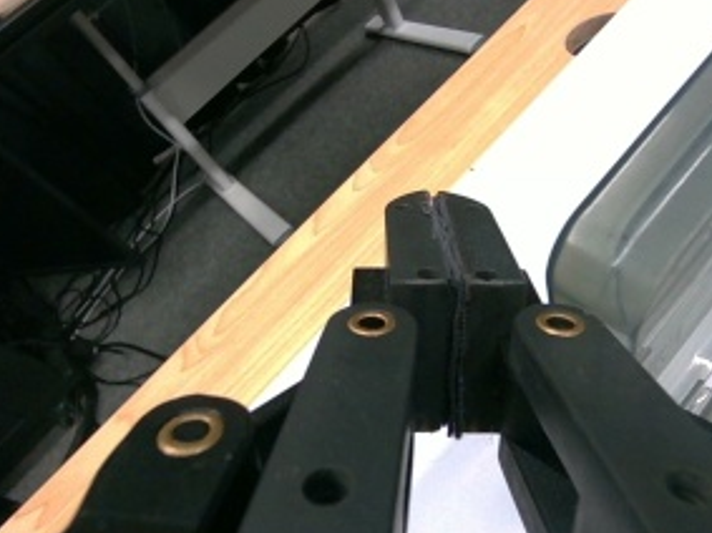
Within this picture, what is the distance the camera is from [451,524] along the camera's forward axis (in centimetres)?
21.0

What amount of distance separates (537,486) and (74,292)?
1.89 metres

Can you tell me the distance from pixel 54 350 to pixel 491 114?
4.514 feet

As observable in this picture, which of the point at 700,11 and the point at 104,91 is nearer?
the point at 700,11

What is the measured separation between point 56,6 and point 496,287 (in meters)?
0.90

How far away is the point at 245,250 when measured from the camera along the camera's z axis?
59.41 inches

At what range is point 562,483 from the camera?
0.07 meters

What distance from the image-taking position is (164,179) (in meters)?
1.89

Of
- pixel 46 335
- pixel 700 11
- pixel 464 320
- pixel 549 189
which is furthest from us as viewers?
pixel 46 335

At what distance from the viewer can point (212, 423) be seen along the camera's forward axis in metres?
0.06

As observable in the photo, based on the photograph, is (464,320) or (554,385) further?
(464,320)

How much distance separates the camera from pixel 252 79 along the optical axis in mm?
2028

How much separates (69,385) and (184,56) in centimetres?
88.6

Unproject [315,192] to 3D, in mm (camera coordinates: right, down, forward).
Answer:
(-108, -205, 1515)

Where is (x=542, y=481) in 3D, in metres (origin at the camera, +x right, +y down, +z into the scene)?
(0.026, 0.030, 0.075)

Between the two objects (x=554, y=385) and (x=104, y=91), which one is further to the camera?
(x=104, y=91)

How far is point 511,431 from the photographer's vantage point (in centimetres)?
8.6

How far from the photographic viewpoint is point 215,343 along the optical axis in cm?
35.9

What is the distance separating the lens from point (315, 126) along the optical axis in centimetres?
170.8

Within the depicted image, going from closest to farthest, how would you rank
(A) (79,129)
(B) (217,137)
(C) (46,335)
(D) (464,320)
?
(D) (464,320)
(C) (46,335)
(A) (79,129)
(B) (217,137)

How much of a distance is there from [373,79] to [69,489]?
1.58 meters

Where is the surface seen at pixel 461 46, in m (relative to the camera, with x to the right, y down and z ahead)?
(0.306, -0.636, 1.550)

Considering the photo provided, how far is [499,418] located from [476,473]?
0.462ft
